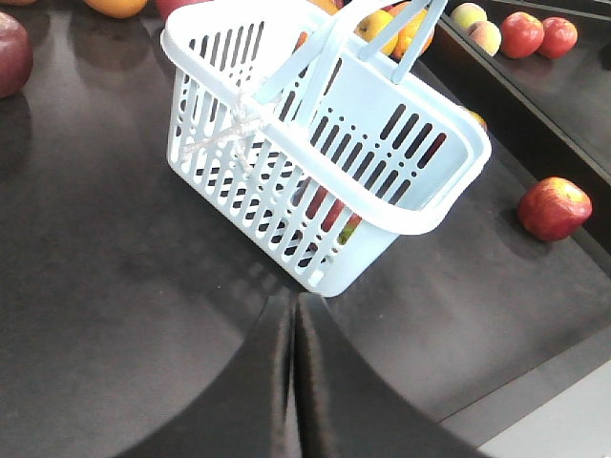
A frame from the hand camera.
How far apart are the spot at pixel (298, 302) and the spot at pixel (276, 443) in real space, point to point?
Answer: It comes to 0.052 metres.
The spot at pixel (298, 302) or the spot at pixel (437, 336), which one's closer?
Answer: The spot at pixel (298, 302), by the look of it.
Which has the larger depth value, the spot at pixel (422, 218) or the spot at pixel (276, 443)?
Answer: The spot at pixel (422, 218) is further away.
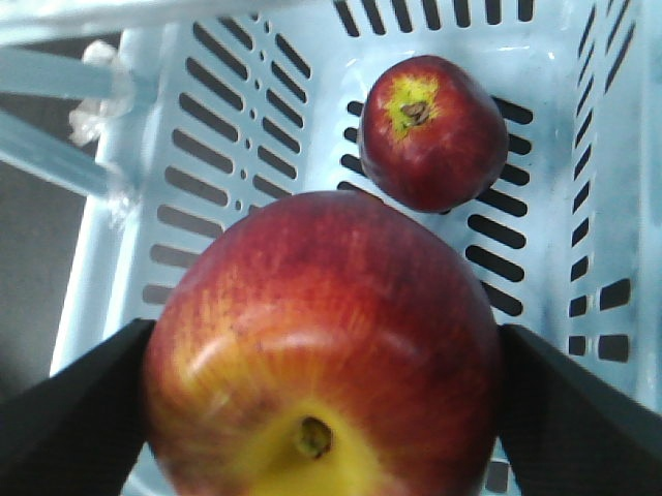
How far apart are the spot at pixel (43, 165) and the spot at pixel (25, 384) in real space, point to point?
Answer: It comes to 0.293 metres.
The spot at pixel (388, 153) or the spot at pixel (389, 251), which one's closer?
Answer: The spot at pixel (389, 251), by the look of it.
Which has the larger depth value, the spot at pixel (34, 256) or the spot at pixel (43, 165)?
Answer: The spot at pixel (34, 256) is further away.
